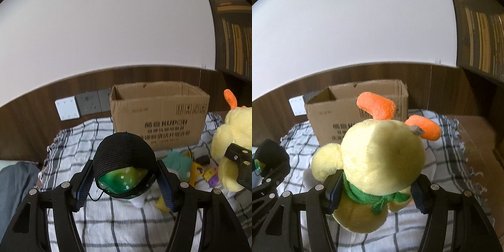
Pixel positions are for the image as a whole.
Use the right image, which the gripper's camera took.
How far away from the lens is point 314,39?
1.062 feet

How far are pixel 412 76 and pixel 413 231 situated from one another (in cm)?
43.0

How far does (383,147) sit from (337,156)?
48 mm

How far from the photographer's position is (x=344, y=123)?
25.4 cm

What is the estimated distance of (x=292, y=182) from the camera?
233 millimetres

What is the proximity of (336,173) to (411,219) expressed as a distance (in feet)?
0.572

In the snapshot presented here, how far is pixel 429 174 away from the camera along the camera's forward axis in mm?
227

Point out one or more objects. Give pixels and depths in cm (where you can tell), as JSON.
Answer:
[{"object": "pouch", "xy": [272, 155]}, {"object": "yellow plush duck", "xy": [380, 159], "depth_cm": 6.6}]

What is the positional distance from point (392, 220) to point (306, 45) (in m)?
0.608

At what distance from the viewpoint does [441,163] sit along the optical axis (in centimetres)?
25.3

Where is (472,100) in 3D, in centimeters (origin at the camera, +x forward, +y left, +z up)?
(40.2, -41.9, 12.2)

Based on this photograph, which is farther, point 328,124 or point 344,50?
point 344,50

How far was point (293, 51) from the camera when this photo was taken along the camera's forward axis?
338 mm

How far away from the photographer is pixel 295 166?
0.274m

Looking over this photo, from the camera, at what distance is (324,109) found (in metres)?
0.237

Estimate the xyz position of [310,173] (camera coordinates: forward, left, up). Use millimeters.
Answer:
(193, 132, -92)

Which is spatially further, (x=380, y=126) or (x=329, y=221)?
(x=329, y=221)

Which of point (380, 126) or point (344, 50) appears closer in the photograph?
point (380, 126)
